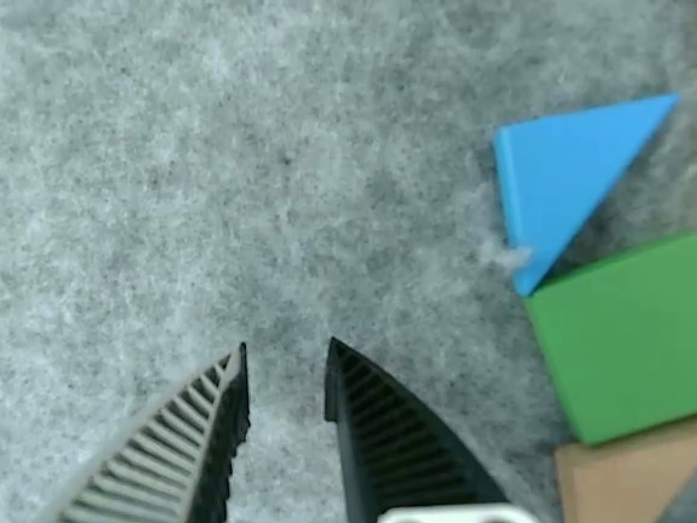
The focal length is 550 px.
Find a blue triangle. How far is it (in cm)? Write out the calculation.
Location: (565, 177)
Edges: (510, 125), (604, 198)
Apparent span = √((604 − 510)² + (198 − 125)²) = 119 px
Actual span ≈ 2.3 cm
Depth = focal length × actual span / apparent span = 550 × 2.3 / 119 = 10.6 cm
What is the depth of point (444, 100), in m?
0.12
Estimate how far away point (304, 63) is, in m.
0.12
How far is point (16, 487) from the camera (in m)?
0.14
